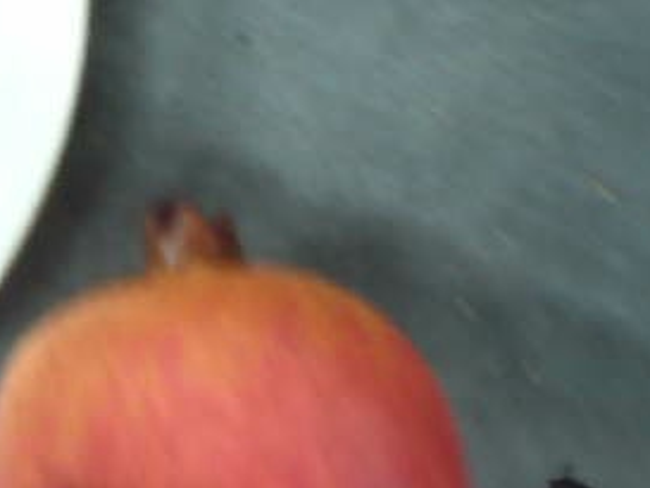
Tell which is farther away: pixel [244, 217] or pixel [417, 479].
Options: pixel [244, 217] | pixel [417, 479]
pixel [244, 217]
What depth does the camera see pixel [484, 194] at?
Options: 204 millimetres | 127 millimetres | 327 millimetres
204 millimetres
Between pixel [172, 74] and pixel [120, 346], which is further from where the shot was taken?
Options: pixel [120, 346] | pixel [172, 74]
pixel [172, 74]
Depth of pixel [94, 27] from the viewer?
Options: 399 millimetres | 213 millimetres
213 millimetres
